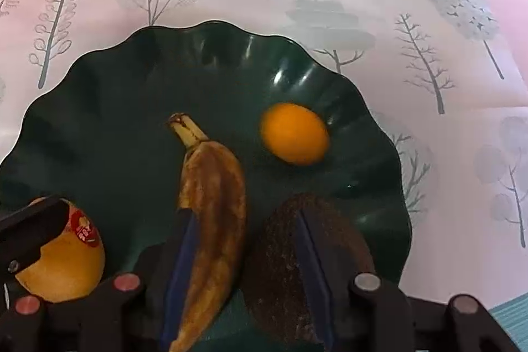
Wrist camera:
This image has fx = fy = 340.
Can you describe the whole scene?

A dark green dish with a scalloped edge sits on a pale tablecloth printed with trees and plants. On the dish are a browned banana, a small orange fruit, a dark bumpy fruit that looks like an avocado, and a yellow-orange fruit with a red sticker. Dark gripper fingers reach in from the bottom of the view.

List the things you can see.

A green dish, a browned banana, a small orange fruit, a dark avocado-like fruit, a yellow-orange fruit with a red sticker, a tree-patterned tablecloth and a dark gripper.

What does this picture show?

It shows a robot gripper over a dark green, wavy-edged dish holding several pieces of fruit.

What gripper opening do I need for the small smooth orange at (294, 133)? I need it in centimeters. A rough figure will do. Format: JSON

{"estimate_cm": 4}

